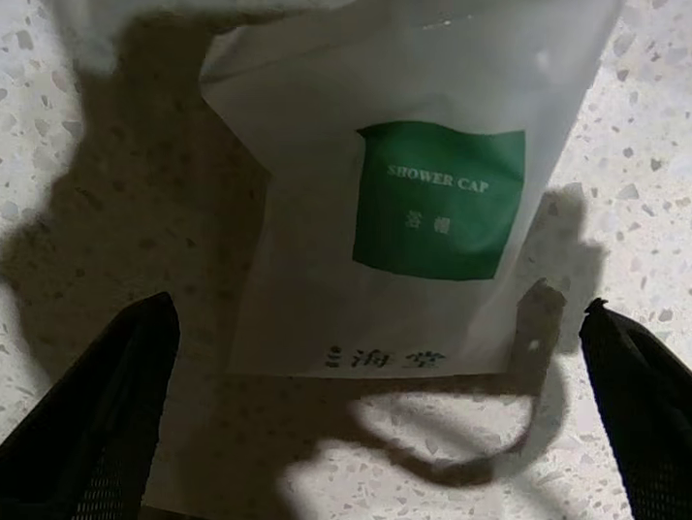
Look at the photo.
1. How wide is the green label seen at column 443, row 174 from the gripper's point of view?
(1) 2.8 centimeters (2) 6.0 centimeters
1
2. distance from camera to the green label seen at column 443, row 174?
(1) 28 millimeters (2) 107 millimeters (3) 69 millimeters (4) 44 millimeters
2
